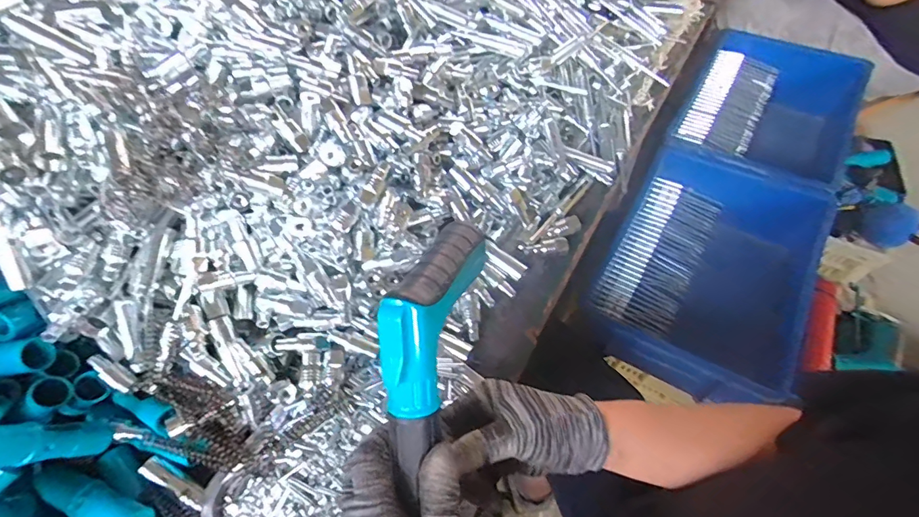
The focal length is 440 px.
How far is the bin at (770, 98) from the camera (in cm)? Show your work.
Endpoints: (693, 81), (854, 128)
Physical size ≈ 34.1 cm
Size in the image = sqrt((854 - 693)^2 + (128 - 81)^2) = 168 px
Distance from the camera = focal length * physical size / size in the image = 440 * 34.1 / 168 = 89.3 cm
